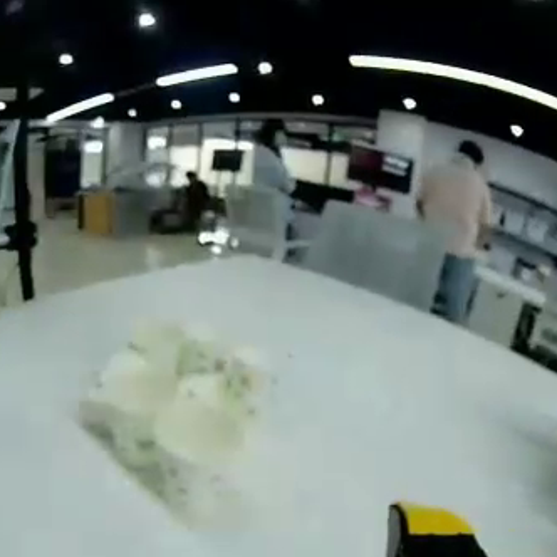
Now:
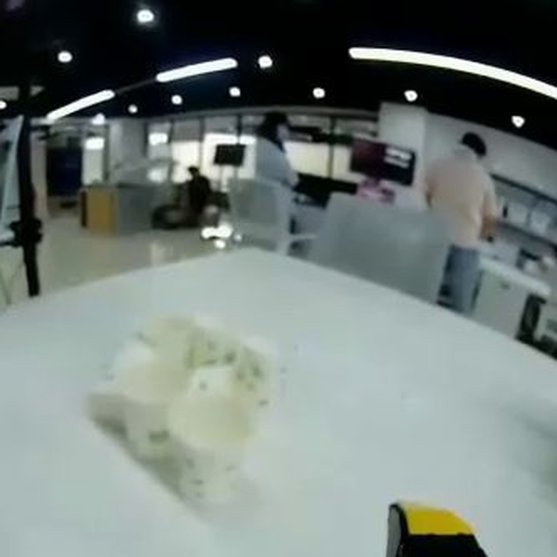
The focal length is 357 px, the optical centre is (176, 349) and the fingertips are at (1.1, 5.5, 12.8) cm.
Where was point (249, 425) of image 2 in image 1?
[236, 435]
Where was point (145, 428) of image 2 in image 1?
[132, 436]
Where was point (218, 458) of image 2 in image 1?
[204, 468]
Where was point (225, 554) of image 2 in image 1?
out of view
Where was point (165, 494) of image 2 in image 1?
[153, 501]
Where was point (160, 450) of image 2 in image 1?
[147, 458]
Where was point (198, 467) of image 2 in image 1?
[182, 476]
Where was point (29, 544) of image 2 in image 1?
[19, 547]
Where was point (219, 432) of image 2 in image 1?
[206, 442]
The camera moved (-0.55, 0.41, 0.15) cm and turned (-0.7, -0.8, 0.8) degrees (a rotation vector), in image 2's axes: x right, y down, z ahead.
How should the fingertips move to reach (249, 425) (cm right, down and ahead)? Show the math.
In image 1: (236, 435)
Lens distortion: small
Without the rotation = (236, 435) rotated by (0.7, 0.8, -0.8) degrees = (242, 430)
Disparity in x = 242 - 249 = -7 px, too small to triangulate
Depth by eye ≈ 27.5 cm
Right of the camera ≈ 5.7 cm
Down from the camera ≈ 6.0 cm
From the fingertips = (right, down, depth) - fingertips = (5.7, 6.0, 27.5) - (1.1, 5.5, 12.8) = (4.6, 0.5, 14.7) cm
If I closed now, would that point be between the fingertips? no
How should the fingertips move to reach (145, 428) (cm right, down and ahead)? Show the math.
In image 1: (132, 436)
Lens distortion: small
Without the rotation = (132, 436) rotated by (0.7, 0.8, -0.8) degrees = (138, 432)
Disparity in x = 138 - 145 = -7 px, too small to triangulate
Depth by eye ≈ 31.6 cm
Right of the camera ≈ -2.9 cm
Down from the camera ≈ 7.2 cm
From the fingertips = (right, down, depth) - fingertips = (-2.9, 7.2, 31.6) - (1.1, 5.5, 12.8) = (-4.0, 1.7, 18.8) cm
If I closed now, would that point be between the fingertips? no
